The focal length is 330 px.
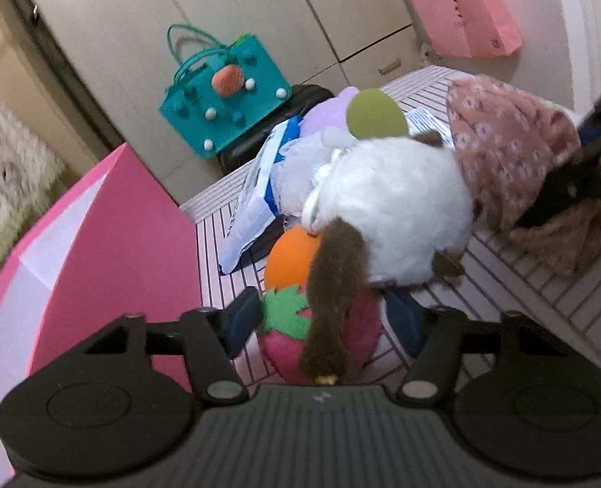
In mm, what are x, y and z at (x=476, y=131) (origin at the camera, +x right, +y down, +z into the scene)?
(73, -46, 119)

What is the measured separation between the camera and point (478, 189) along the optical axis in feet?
0.421

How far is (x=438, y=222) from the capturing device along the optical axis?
125 mm

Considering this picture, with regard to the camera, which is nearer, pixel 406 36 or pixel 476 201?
pixel 476 201

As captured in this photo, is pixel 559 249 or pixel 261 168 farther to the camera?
pixel 261 168

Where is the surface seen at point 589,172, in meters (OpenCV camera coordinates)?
(0.101, -0.023, 0.081)

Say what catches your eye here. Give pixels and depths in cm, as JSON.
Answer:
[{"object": "open pink box", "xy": [108, 253], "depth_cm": 15.0}, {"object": "orange ball", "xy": [290, 258], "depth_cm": 15.9}, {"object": "white fluffy plush", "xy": [393, 213], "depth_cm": 12.3}, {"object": "pink bag", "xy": [464, 8], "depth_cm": 60.6}, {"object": "pink strawberry plush", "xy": [281, 347], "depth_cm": 12.6}]

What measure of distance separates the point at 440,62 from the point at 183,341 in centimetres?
115.1

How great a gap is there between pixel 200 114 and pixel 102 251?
673 mm

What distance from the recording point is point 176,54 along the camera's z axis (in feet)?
2.523

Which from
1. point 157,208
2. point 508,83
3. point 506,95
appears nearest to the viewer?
point 506,95

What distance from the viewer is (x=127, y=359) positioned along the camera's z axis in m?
0.065

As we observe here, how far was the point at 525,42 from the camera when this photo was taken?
0.562 metres

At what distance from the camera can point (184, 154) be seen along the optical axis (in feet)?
3.072

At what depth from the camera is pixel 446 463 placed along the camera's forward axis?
41 millimetres

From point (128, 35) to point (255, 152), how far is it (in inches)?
20.08

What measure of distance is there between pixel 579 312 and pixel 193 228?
0.982ft

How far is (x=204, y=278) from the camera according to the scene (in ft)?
0.825
